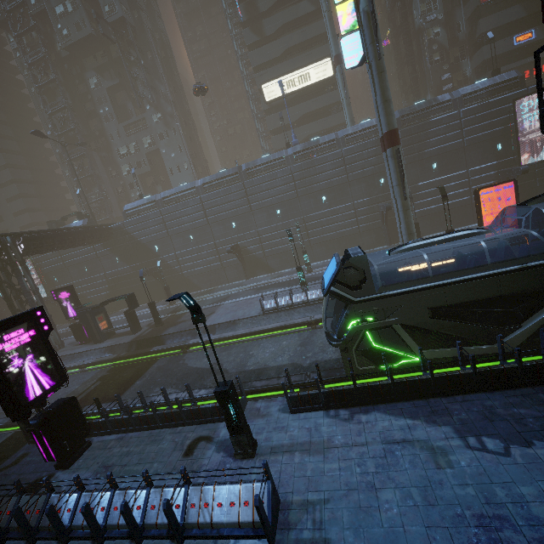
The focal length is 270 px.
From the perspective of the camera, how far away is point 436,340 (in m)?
9.95

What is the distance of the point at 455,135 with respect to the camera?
28.4 metres

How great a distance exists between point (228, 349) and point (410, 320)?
42.8 feet

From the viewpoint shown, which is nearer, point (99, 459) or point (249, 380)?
point (99, 459)

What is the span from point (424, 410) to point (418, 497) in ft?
8.92

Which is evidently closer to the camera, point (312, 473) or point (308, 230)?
point (312, 473)

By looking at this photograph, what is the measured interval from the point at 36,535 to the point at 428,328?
13542 millimetres

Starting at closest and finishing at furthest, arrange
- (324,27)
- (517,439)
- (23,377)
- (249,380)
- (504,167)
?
1. (517,439)
2. (23,377)
3. (249,380)
4. (504,167)
5. (324,27)

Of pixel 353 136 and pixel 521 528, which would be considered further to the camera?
pixel 353 136

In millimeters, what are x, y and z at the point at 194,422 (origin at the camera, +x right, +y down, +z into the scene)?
(-3056, 5928, 10688)

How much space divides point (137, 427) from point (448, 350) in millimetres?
12618

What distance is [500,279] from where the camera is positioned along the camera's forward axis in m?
8.84

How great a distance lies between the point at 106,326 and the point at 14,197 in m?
51.7

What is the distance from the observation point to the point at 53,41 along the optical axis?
149 feet

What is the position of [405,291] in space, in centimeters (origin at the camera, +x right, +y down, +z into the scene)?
(464, 69, 942)

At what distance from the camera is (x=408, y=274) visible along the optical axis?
1096cm

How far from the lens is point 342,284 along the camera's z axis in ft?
33.3

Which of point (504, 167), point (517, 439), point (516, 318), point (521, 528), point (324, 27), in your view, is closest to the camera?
point (521, 528)

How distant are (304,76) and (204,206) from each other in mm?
24153

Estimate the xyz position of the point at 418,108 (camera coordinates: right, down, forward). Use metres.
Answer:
(15.57, -17.38, 28.89)

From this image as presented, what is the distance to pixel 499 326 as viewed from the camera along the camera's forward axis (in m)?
9.34

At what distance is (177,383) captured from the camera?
1656cm

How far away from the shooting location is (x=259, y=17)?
3944 centimetres
